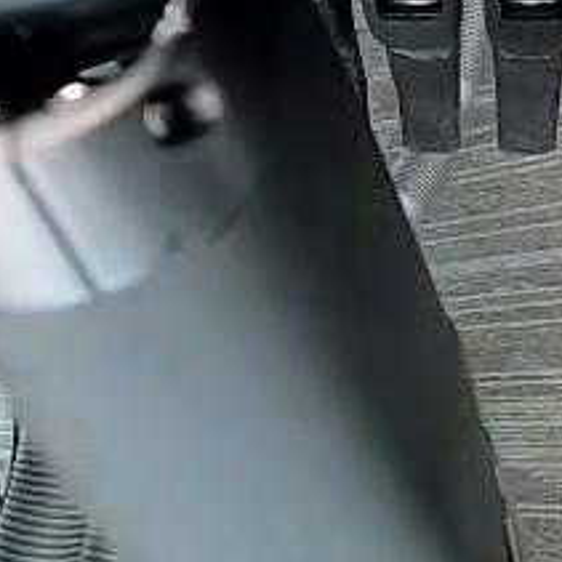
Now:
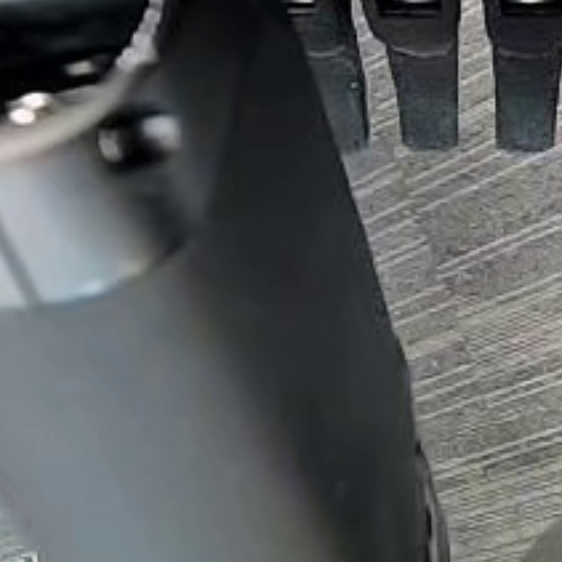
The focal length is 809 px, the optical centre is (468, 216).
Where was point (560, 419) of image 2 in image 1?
out of view
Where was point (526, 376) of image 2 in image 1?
out of view
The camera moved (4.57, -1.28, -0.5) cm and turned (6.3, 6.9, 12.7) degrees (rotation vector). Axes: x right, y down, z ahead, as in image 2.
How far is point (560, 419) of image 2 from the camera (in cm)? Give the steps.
In image 1: out of view, so can't triangulate
Estimated depth ≈ 67.3 cm
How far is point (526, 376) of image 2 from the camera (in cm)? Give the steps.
In image 1: out of view, so can't triangulate
Estimated depth ≈ 68.4 cm
